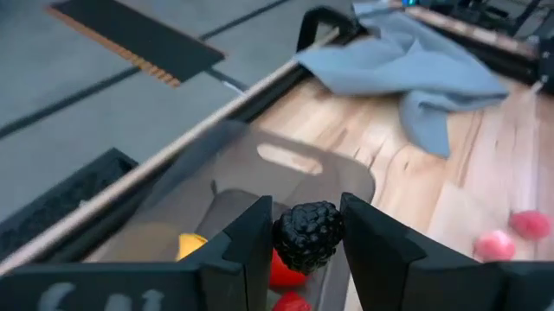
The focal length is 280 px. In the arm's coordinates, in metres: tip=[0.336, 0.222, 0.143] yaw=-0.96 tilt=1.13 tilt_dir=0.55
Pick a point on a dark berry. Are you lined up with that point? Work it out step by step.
Dark berry: pixel (308, 235)
Going straight down, the gripper lands at: (305, 207)
Offset right in the picture ~ -0.001 m
Offset up in the picture ~ -0.017 m
Picture right, in the arm's axes = (cos(yaw), sin(yaw)) = (cos(-0.96), sin(-0.96)) = (0.574, -0.819)
Picture up, in the arm's axes = (-sin(yaw), cos(yaw)) = (0.819, 0.574)
Move = offset right * picture right + offset up * picture up = -0.001 * (0.574, -0.819) + (-0.017) * (0.819, 0.574) = (-0.014, -0.009) m
New position = tip + move = (0.336, 0.222) + (-0.014, -0.009) = (0.322, 0.213) m
Distance to move = sqrt((-0.014)**2 + (-0.009)**2) = 0.017 m
Lined up (within 0.02 m)? 0.017 < 0.02, so yes
